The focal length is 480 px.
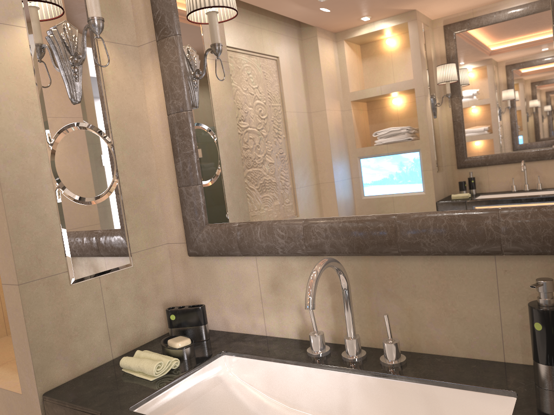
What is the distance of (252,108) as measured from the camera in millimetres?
1298

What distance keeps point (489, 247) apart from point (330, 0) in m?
0.67

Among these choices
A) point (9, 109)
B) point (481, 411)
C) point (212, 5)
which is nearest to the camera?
point (481, 411)

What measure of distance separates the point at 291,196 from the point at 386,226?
273 millimetres

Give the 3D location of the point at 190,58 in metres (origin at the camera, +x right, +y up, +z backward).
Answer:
(-0.25, 0.43, -1.39)

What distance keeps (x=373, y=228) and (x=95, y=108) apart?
33.7 inches

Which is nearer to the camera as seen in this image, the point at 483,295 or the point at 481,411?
the point at 481,411

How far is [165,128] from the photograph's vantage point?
4.96ft

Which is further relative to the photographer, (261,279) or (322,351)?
(261,279)

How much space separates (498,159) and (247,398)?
830 mm

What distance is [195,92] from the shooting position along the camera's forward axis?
4.59 feet

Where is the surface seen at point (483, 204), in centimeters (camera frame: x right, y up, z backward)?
(44, 1, -101)

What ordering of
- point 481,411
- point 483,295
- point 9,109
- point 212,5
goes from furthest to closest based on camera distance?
point 212,5, point 9,109, point 483,295, point 481,411

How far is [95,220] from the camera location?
1.36 metres

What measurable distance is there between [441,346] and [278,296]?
457 mm

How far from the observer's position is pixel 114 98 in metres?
1.44

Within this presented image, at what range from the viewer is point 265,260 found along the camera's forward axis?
1372 millimetres

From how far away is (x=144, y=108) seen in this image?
153cm

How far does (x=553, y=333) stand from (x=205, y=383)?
82 centimetres

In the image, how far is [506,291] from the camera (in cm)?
103

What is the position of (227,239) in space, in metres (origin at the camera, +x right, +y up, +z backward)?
(-0.14, -0.09, -1.39)

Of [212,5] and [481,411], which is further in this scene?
[212,5]

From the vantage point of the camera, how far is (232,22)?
129 cm
